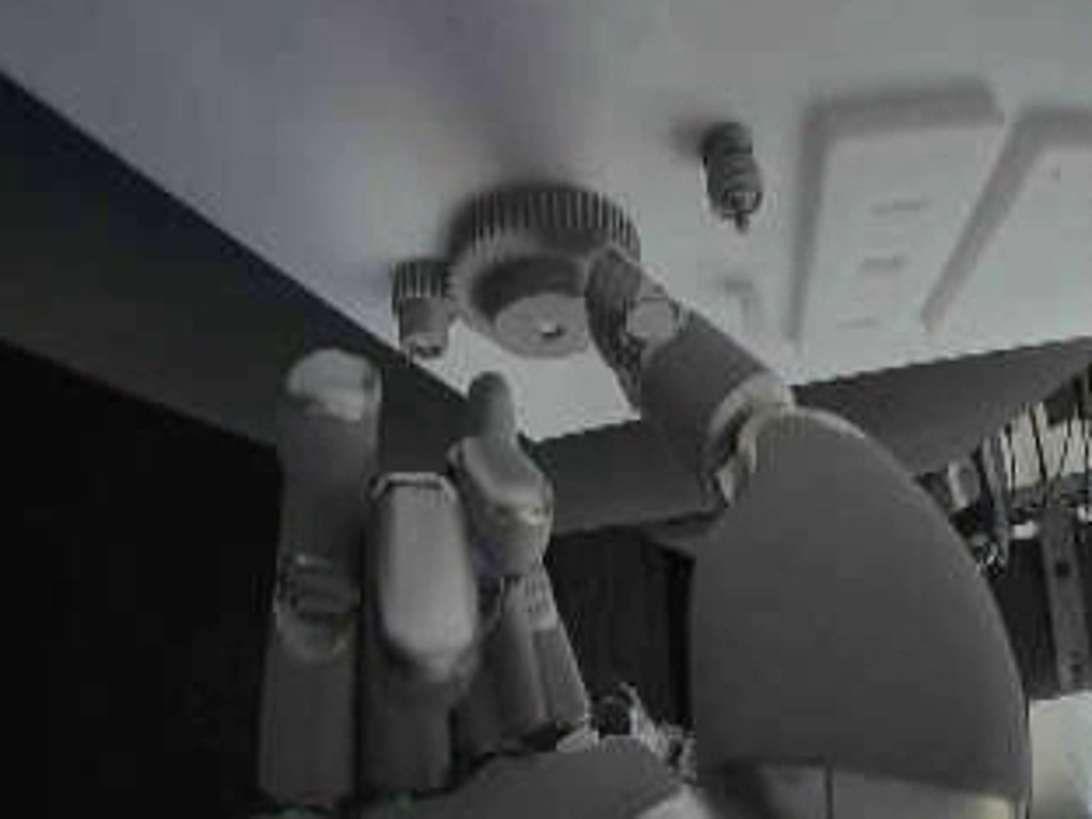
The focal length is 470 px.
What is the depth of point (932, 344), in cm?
20.5
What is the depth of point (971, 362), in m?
0.234
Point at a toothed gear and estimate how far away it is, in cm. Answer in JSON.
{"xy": [523, 260], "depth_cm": 12.4}
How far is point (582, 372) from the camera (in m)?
0.220
